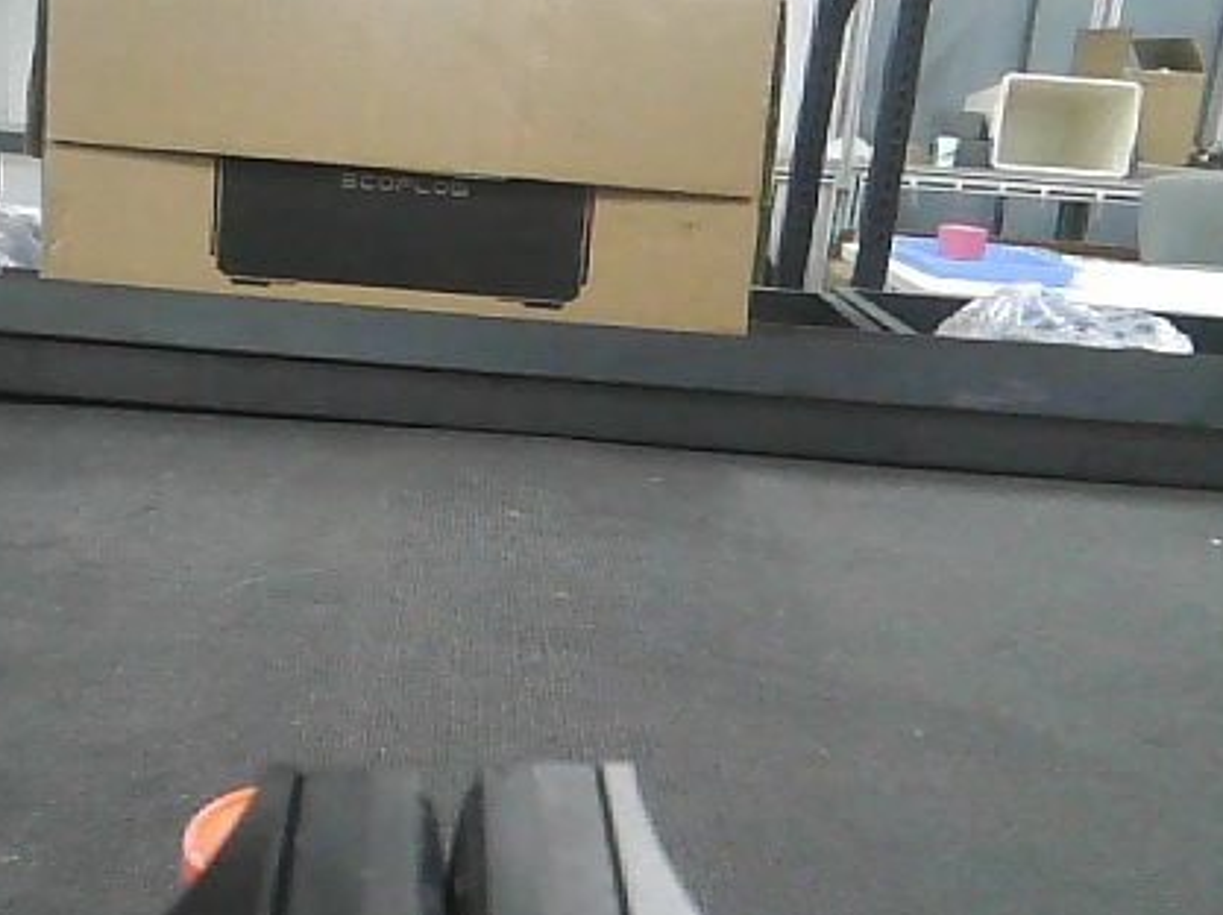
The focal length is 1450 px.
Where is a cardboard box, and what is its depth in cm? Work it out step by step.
Location: (523, 145)
Edge pixels: (46, 107), (768, 162)
Size in pixels = sqrt((768 - 46)**2 + (162 - 107)**2) = 724 px
Physical size ~ 46.2 cm
Depth = focal length * physical size / size in pixels = 1450 * 46.2 / 724 = 92.5 cm
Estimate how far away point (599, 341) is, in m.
0.908
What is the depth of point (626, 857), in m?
0.097
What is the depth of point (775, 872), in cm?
44.9
